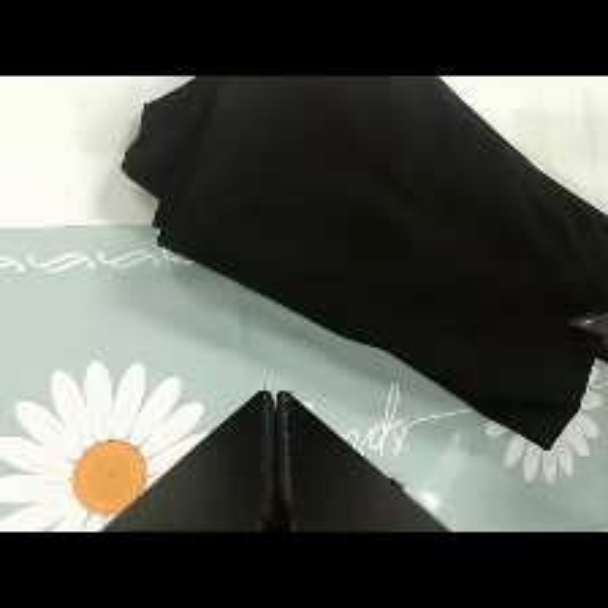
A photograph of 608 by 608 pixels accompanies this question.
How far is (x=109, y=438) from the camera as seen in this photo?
0.334m

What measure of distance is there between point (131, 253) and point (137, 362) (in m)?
0.058

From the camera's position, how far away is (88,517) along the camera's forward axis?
327 millimetres

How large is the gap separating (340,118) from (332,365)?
152 millimetres

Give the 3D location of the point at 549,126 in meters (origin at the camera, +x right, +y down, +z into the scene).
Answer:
(0.198, -0.140, 0.485)

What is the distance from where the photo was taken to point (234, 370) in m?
0.366

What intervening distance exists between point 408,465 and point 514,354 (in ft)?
0.373

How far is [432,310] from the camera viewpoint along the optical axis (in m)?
0.428

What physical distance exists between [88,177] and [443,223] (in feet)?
0.752

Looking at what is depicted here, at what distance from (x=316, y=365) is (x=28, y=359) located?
0.526 feet

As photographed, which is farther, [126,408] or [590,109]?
[590,109]

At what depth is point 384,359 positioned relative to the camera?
41.0 cm

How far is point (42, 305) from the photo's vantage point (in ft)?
1.065

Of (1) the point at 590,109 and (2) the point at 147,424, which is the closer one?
(2) the point at 147,424

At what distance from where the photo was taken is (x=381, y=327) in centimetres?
41.0

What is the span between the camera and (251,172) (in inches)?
14.79

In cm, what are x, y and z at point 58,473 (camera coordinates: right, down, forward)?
(-11.1, 7.9, 32.2)

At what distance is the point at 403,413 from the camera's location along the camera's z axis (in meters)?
0.413

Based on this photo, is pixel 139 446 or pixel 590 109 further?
pixel 590 109

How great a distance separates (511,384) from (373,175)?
0.174 meters

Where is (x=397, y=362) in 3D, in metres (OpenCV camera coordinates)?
(0.072, 0.030, 0.414)
